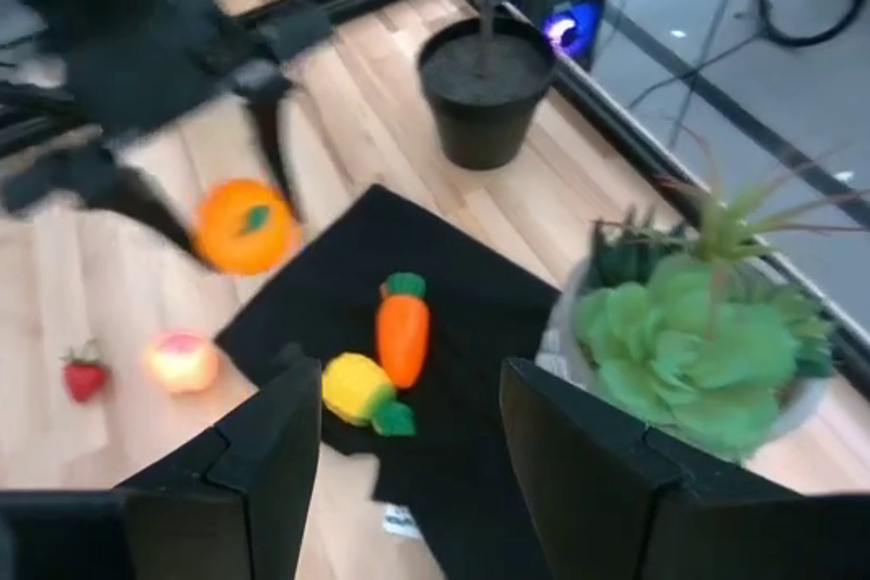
Of the carrot and the orange ball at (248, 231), the object farther from the gripper's fingertips is the carrot.
Of the white pot at (560, 356) and the succulent pot at (483, 95), the object with the larger distance to the gripper's fingertips is the succulent pot.
